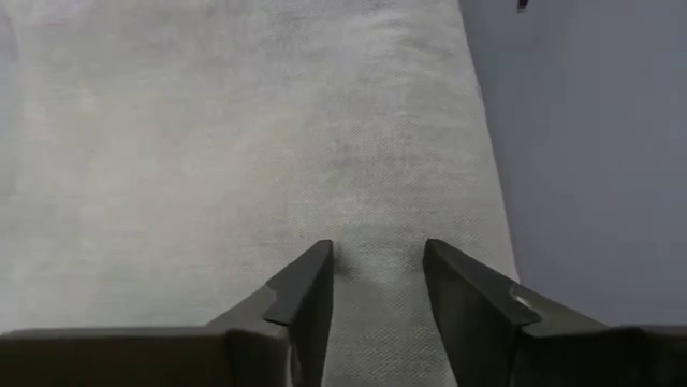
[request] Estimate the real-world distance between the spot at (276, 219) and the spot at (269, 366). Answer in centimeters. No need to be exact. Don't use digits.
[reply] Nine centimetres.
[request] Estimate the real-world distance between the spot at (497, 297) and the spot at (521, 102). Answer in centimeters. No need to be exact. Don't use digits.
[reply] Fifteen centimetres.
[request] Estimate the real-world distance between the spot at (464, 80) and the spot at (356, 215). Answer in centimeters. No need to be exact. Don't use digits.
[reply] Seven centimetres.
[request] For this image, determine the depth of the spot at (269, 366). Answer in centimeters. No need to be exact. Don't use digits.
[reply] Five centimetres.
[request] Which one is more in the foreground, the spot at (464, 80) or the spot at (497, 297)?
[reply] The spot at (497, 297).
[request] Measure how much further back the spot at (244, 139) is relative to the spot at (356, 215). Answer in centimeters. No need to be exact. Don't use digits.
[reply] Two centimetres.
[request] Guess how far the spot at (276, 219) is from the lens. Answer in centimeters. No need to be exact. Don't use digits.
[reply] Thirteen centimetres.
